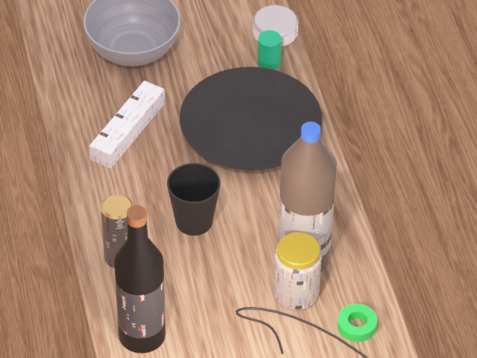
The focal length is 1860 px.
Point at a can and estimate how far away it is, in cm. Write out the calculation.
Position in the image: (276, 22)
Edges: (253, 26), (297, 26)
Size in the image = 297 - 253 = 44 px
Physical size ≈ 8.3 cm
Depth = focal length * physical size / size in the image = 1860 * 8.3 / 44 = 350.9 cm
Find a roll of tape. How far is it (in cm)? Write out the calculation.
Position in the image: (355, 331)
Edges: (337, 322), (376, 322)
Size in the image = 376 - 337 = 39 px
Physical size ≈ 6.3 cm
Depth = focal length * physical size / size in the image = 1860 * 6.3 / 39 = 300.5 cm
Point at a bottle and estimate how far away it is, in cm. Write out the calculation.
Position in the image: (139, 287)
Edges: (115, 280), (163, 278)
Size in the image = sqrt((163 - 115)^2 + (280 - 278)^2) = 48 px
Physical size ≈ 7.4 cm
Depth = focal length * physical size / size in the image = 1860 * 7.4 / 48 = 286.8 cm
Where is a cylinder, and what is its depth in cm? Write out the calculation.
Position in the image: (269, 50)
Edges: (268, 68), (270, 30)
Size in the image = sqrt((270 - 268)^2 + (68 - 30)^2) = 38 px
Physical size ≈ 7.0 cm
Depth = focal length * physical size / size in the image = 1860 * 7.0 / 38 = 342.6 cm
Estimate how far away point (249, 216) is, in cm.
317.5
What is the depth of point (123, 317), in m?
2.927
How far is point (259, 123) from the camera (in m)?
3.315
